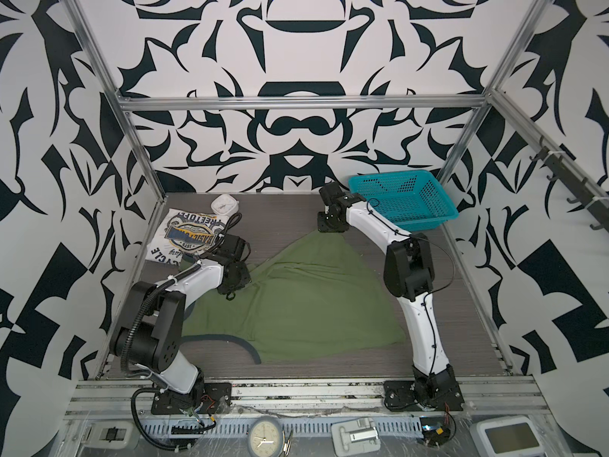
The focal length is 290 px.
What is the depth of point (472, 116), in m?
0.993
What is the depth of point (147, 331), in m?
0.467
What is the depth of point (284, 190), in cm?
127.7
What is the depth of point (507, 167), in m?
0.875
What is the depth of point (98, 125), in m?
0.893
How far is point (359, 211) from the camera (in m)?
0.738
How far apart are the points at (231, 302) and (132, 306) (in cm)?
47.3
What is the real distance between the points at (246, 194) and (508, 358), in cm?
107.1
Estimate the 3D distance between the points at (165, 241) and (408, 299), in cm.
81.7
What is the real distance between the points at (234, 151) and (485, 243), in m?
0.951
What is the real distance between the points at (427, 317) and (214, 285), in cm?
48.0
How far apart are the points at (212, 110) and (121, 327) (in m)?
0.774
